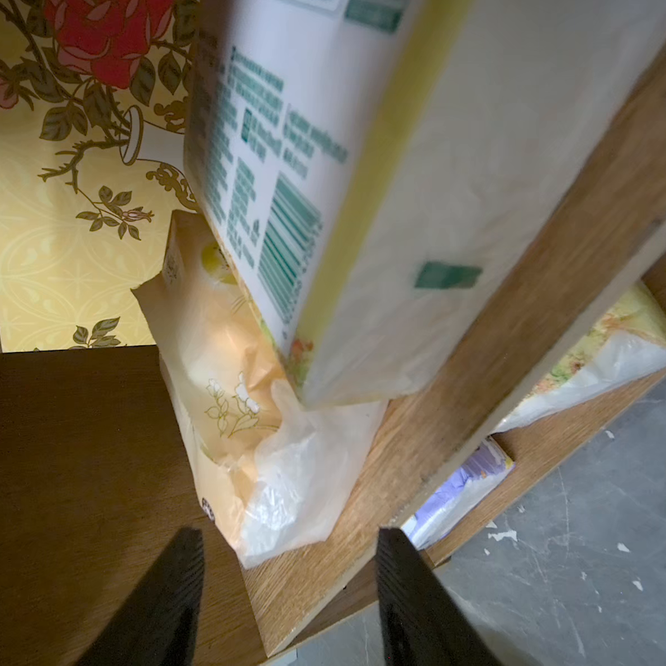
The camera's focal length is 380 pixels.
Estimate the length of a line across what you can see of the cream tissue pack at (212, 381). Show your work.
Real size ≈ 11.9 cm
Opposite edges: (140, 308), (341, 511)
Size in the image = √((341 − 140)² + (511 − 308)²) = 286 px
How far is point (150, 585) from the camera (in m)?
0.073
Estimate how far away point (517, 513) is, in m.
0.266
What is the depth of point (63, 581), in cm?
21.5
